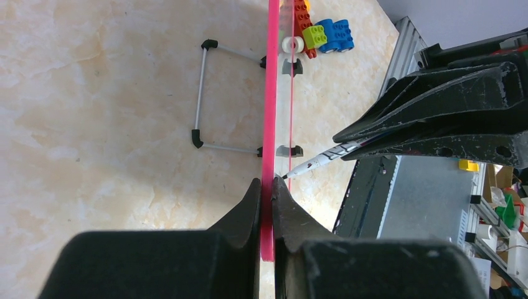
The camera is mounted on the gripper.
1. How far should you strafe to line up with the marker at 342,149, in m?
To line the gripper up with the marker at 342,149, it needs to move 0.06 m right.
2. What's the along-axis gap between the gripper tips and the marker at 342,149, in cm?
Counting only the direction the gripper points, the marker at 342,149 is ahead of the jaw tips by 6 cm.
